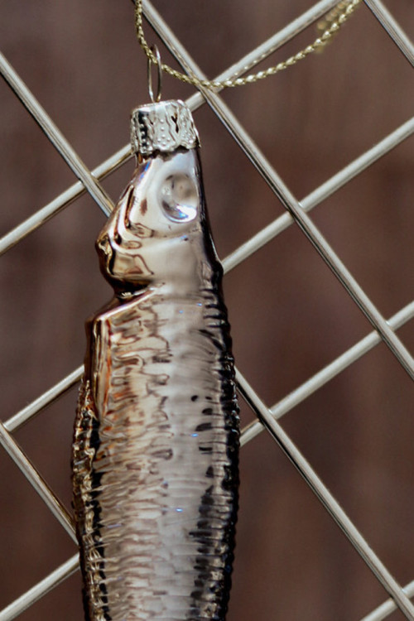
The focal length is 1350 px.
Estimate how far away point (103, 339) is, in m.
0.238
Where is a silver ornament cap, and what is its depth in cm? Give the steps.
Pixel: (162, 127)
Endpoints: (131, 132), (194, 124)
Size in the image = sqrt((194 - 131)^2 + (132 - 124)^2) = 64 px
Real size: about 1.1 cm
Depth = focal length * real size / size in the image = 1350 * 1.1 / 64 = 23.2 cm
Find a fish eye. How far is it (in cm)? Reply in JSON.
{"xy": [179, 198], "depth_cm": 24.2}
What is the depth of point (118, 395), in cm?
23.7
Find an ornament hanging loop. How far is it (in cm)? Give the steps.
Pixel: (159, 74)
Endpoints: (154, 45), (155, 103)
Size in the image = sqrt((155 - 154)^2 + (103 - 45)^2) = 58 px
Real size: about 1.1 cm
Depth = focal length * real size / size in the image = 1350 * 1.1 / 58 = 25.6 cm
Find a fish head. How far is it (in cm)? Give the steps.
Pixel: (155, 223)
Endpoints: (122, 291), (190, 150)
Size in the image = sqrt((190 - 122)^2 + (291 - 150)^2) = 157 px
Real size: about 2.8 cm
Depth = focal length * real size / size in the image = 1350 * 2.8 / 157 = 24.1 cm
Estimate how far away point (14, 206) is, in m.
0.354
